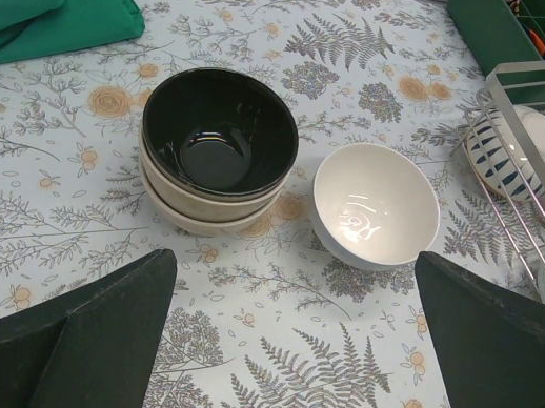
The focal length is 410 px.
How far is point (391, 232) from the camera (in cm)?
38.7
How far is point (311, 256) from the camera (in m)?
0.387
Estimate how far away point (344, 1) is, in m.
0.569
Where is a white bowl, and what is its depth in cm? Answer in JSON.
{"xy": [376, 215], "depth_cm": 39.5}
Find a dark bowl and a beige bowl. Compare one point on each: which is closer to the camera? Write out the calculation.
Dark bowl: pixel (219, 133), depth ≈ 34.0 cm
Beige bowl: pixel (196, 207), depth ≈ 28.9 cm
Comparison: 28.9 < 34.0
Closer to the camera: beige bowl
